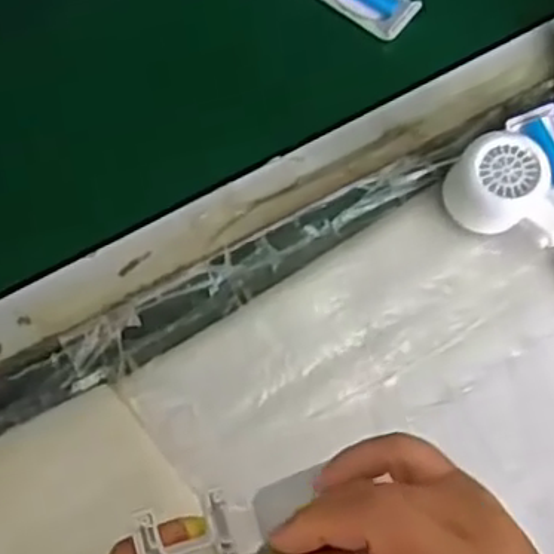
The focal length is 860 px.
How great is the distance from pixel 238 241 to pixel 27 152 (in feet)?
1.205

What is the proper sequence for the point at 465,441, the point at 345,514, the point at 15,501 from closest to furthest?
the point at 345,514 → the point at 15,501 → the point at 465,441

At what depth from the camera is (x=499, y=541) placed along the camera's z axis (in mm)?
314

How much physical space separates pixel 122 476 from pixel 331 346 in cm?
16.5

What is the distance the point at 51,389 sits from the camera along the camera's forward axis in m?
0.560

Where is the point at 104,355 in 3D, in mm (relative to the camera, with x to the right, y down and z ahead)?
(-116, 53, 570)

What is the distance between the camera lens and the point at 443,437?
591 millimetres

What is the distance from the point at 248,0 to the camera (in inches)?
32.90

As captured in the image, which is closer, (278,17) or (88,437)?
(88,437)

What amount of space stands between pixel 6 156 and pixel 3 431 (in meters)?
0.408

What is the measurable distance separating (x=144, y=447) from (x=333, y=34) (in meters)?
0.447

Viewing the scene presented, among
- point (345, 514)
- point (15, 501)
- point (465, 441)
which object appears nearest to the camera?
point (345, 514)

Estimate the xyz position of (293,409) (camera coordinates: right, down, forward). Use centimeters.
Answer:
(1.0, 8.8, 57.7)

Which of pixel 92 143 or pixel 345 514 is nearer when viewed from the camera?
pixel 345 514

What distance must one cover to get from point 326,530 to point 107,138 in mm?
666

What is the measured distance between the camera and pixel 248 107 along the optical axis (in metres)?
0.873

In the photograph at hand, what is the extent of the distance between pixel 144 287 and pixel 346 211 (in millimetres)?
152

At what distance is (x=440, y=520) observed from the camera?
0.301 meters

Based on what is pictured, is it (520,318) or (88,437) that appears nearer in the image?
(88,437)

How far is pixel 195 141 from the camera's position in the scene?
895mm

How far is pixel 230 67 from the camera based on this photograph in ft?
2.833

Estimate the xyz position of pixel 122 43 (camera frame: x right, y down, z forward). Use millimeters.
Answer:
(-155, -232, 862)

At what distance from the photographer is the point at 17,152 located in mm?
872
